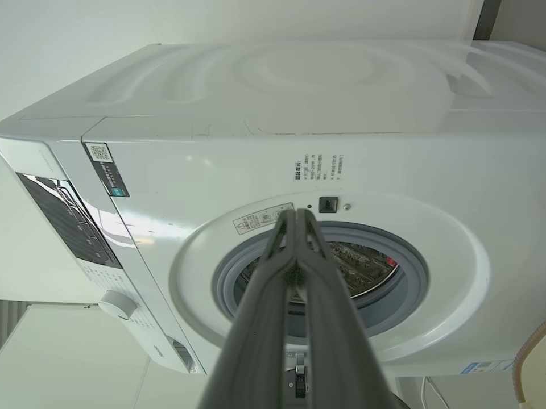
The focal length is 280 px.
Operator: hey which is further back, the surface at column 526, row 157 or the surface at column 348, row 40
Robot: The surface at column 348, row 40 is the more distant one.
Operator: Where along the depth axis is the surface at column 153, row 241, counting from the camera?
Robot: I'd say 14.2 inches.
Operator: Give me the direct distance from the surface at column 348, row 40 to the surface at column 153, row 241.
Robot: I get 27.0 inches.
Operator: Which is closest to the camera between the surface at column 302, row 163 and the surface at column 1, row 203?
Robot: The surface at column 302, row 163, by the look of it.
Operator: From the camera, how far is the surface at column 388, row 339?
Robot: I'd estimate 21.4 inches.
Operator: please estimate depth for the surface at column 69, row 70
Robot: Roughly 30.8 inches from the viewpoint.
